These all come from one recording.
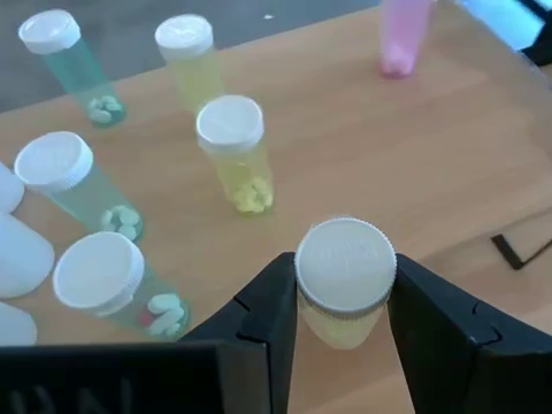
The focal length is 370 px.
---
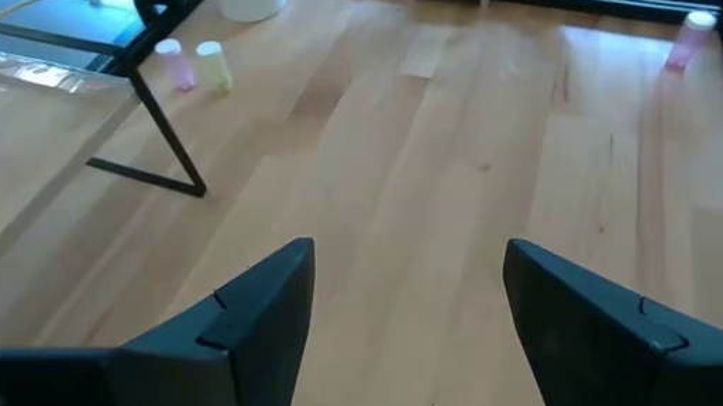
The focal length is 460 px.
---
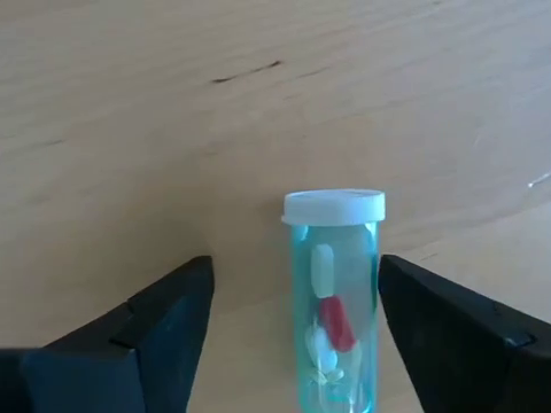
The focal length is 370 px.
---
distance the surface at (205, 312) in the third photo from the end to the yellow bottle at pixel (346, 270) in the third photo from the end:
10.1 cm.
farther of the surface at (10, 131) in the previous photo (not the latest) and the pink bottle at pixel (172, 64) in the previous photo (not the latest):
The pink bottle at pixel (172, 64) in the previous photo (not the latest).
